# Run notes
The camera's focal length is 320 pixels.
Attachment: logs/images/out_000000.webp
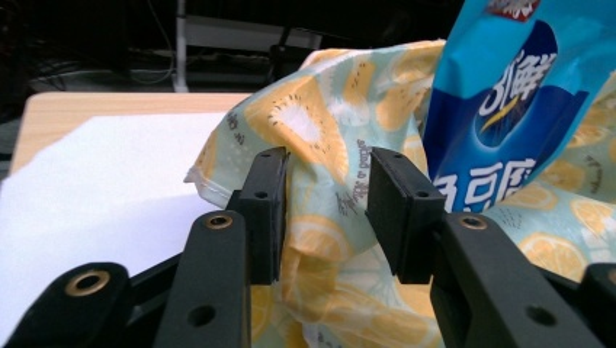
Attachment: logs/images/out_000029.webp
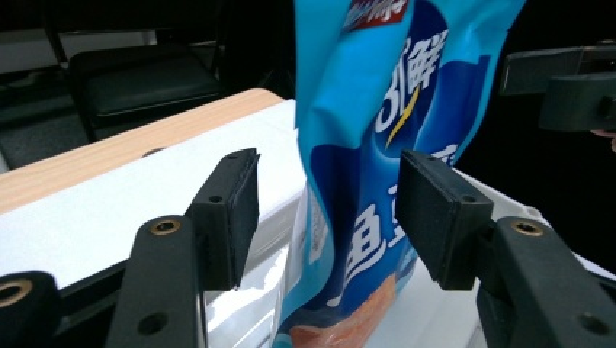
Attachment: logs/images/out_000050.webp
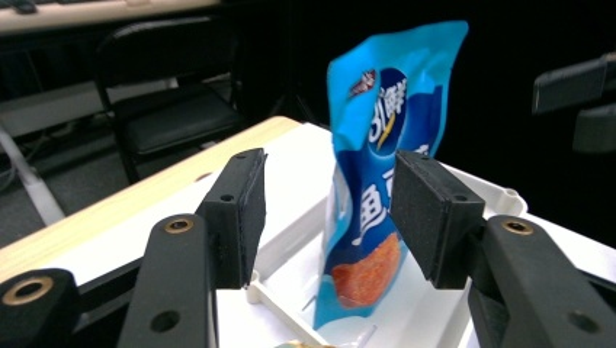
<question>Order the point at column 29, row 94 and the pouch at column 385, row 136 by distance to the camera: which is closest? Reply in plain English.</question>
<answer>The pouch at column 385, row 136 is closest.</answer>
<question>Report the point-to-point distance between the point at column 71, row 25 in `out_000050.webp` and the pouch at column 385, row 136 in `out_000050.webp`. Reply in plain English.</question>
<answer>I'd say 106.0 centimeters.</answer>
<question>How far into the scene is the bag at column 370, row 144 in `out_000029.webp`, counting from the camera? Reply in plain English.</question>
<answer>The bag at column 370, row 144 in `out_000029.webp` sits about 10.6 centimeters away.</answer>
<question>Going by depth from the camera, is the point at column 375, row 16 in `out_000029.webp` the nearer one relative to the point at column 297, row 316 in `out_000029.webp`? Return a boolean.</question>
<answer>True</answer>
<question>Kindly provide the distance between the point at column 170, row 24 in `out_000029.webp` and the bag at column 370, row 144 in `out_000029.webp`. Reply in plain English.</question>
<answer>Somewhere around 90.4 centimeters.</answer>
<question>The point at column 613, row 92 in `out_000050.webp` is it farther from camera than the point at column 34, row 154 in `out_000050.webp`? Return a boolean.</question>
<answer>False</answer>
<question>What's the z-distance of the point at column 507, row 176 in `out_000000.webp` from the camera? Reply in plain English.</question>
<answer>Its depth is about 19.7 centimeters.</answer>
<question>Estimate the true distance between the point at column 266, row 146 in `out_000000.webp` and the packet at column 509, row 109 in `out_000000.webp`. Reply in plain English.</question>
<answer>Straight line: 13.4 centimeters.</answer>
